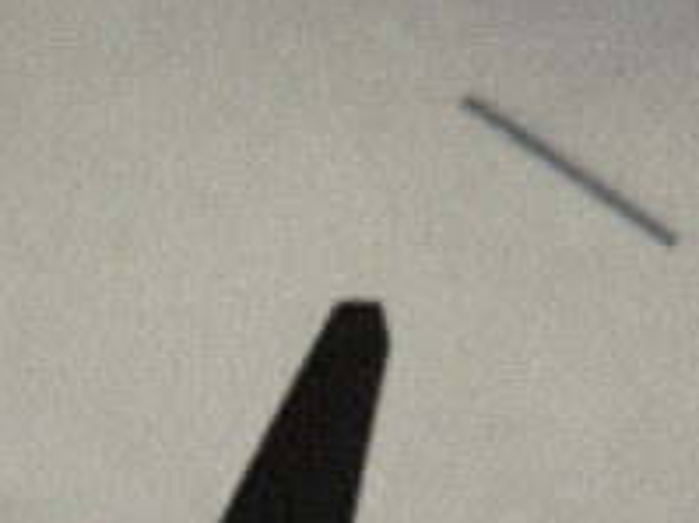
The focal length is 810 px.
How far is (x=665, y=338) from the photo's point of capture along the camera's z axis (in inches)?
8.88

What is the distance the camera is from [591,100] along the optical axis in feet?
0.592

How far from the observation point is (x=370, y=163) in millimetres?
210

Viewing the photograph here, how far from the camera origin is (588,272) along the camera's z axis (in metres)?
0.216

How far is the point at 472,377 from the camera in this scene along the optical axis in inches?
10.14

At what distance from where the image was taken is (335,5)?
0.598 feet
